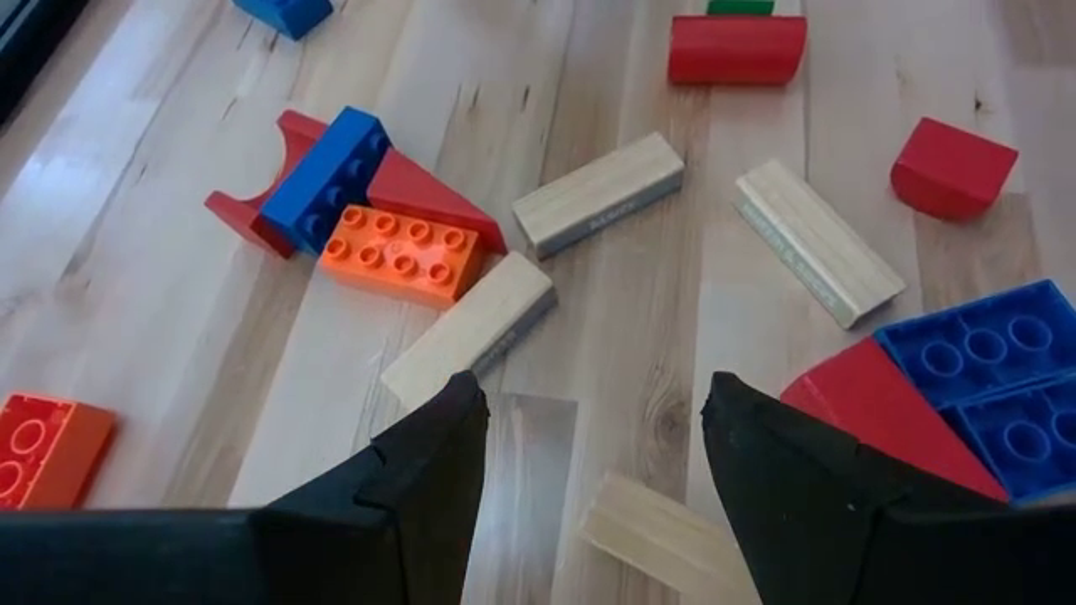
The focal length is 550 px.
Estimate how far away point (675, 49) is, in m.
0.257
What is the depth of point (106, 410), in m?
0.229
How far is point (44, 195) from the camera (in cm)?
29.4
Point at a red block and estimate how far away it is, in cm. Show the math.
Location: (950, 170)
Opposite edges: (934, 216), (966, 131)
Span in the image = √((966 - 934)² + (216 - 131)²) = 91 px
Actual span ≈ 3.6 cm
Distance = focal length · actual span / span in the image = 550 · 3.6 / 91 = 21.8 cm
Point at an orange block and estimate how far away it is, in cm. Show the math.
Location: (397, 254)
Opposite edges: (331, 236), (476, 275)
Span in the image = √((476 - 331)² + (275 - 236)²) = 150 px
Actual span ≈ 6.5 cm
Distance = focal length · actual span / span in the image = 550 · 6.5 / 150 = 23.8 cm
